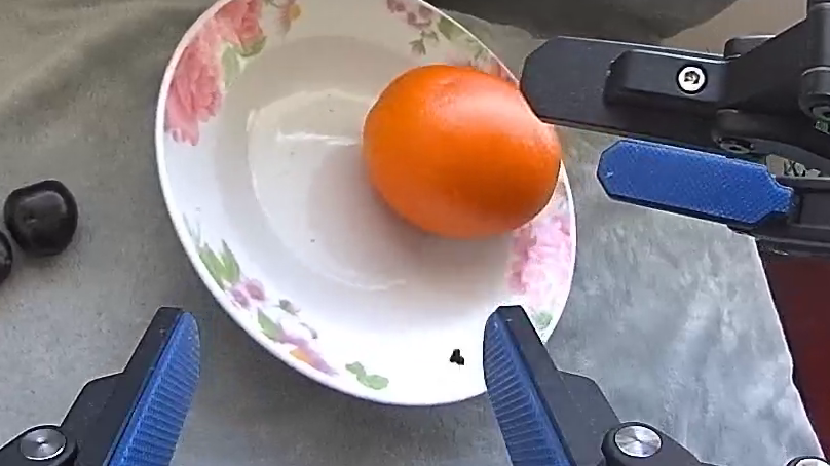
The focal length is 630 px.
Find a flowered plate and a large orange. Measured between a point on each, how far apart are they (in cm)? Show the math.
Flowered plate: at (359, 301), depth ~ 22.6 cm
Large orange: at (456, 153), depth ~ 22.1 cm
Difference in the image plane ~ 6.4 cm
Depth difference = 22.6 - 22.1 = 0.5 cm
Total distance = sqrt(difference in the image plane**2 + depth difference**2) = sqrt(6.4**2 + 0.5**2) = 6.4 cm
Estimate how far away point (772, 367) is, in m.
0.334
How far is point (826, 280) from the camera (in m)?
0.619
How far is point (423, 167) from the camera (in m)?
0.225
